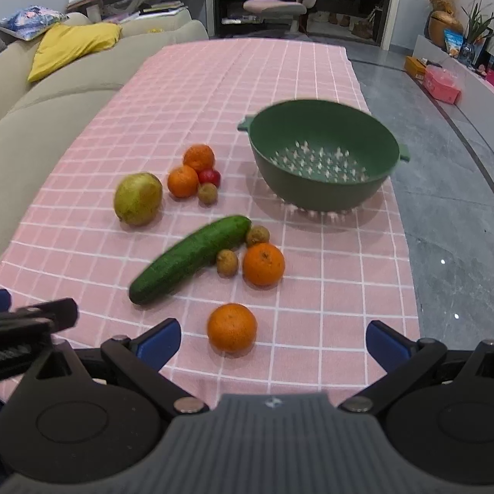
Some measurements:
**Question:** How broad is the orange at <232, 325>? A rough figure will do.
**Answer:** 4 cm

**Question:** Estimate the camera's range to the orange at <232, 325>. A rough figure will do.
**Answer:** 23 cm

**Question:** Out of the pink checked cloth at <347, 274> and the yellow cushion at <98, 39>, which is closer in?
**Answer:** The pink checked cloth

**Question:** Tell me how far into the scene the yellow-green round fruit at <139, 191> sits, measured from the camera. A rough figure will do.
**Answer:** 31 cm

